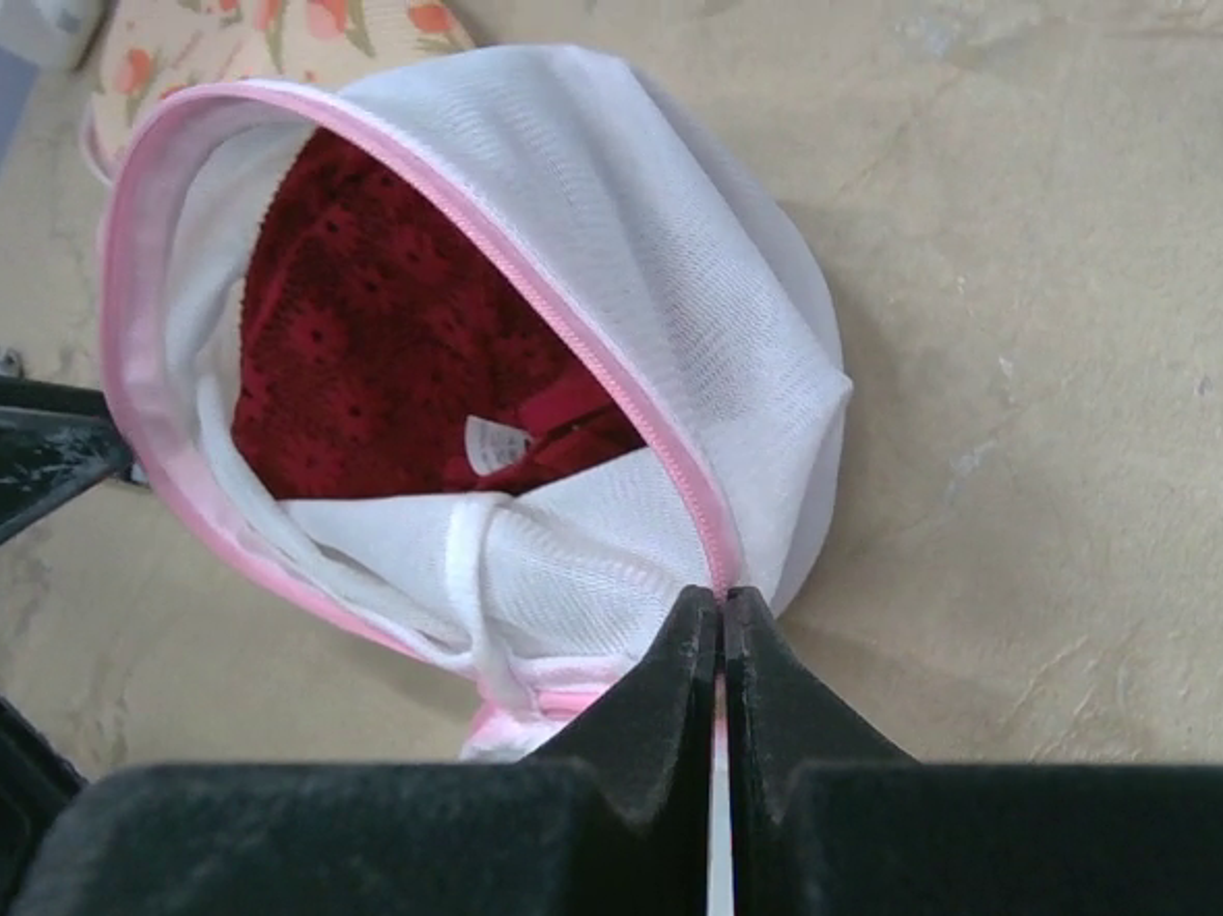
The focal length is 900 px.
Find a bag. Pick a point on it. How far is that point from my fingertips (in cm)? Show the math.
Where the fingertips would meet: at (720, 604), depth ≈ 15.0 cm
Bag: at (508, 585), depth ≈ 19.2 cm
Forward = object depth - fingertip depth = 19.2 - 15.0 = 4.2 cm
Right of the fingertips ≈ -4.5 cm
Down from the fingertips ≈ 0.0 cm
Total distance = sqrt(forward^2 + right^2 + down^2) = sqrt(4.2^2 + (-4.5)^2 + 0.0^2) = 6.2 cm
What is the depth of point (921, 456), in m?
0.236
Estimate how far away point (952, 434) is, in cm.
23.4
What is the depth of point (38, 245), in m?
0.520
